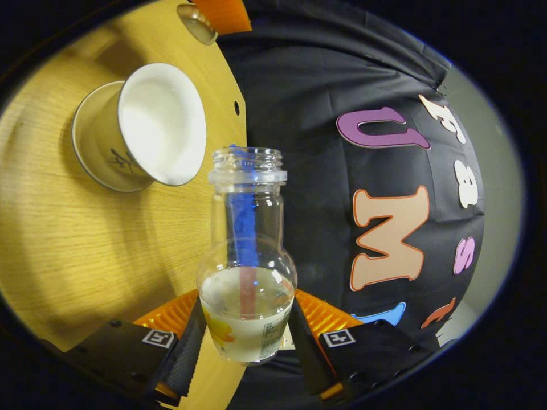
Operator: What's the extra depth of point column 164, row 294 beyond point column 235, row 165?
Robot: Approximately 5.0 centimeters.
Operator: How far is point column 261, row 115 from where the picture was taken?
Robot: Approximately 62.8 centimeters.
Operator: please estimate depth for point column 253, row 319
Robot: Approximately 7.8 centimeters.
